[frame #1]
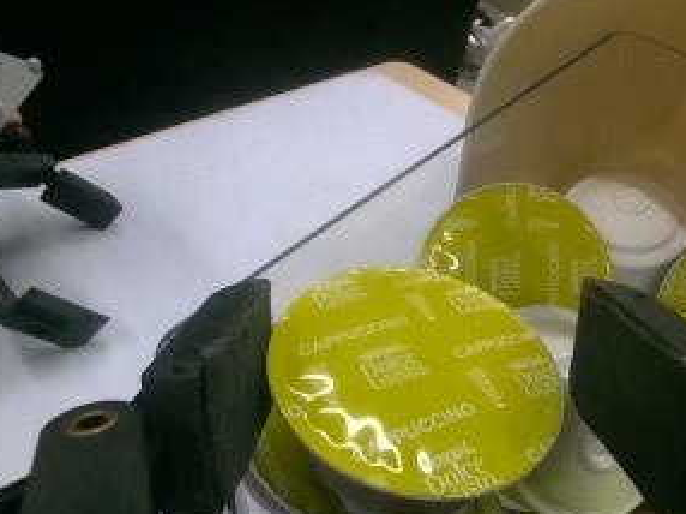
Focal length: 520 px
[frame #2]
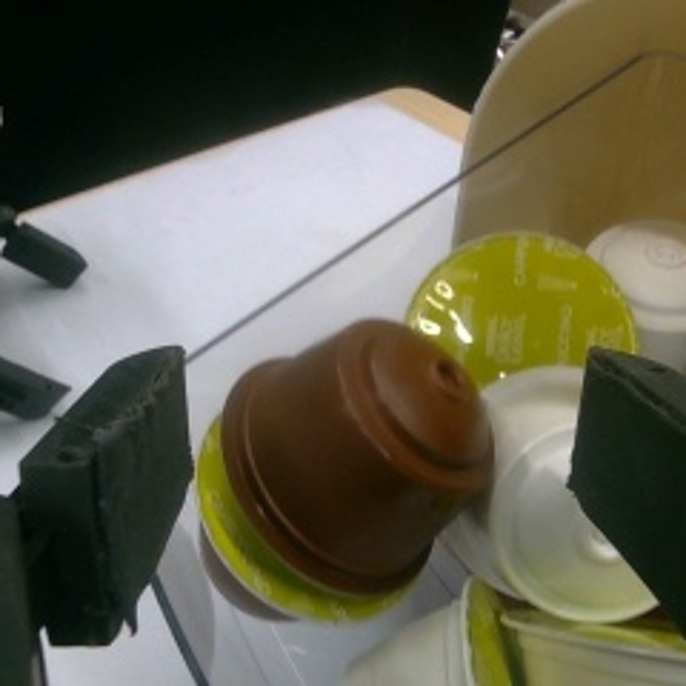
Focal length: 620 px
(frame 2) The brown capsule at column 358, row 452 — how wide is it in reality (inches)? Maybe 1.8 inches.
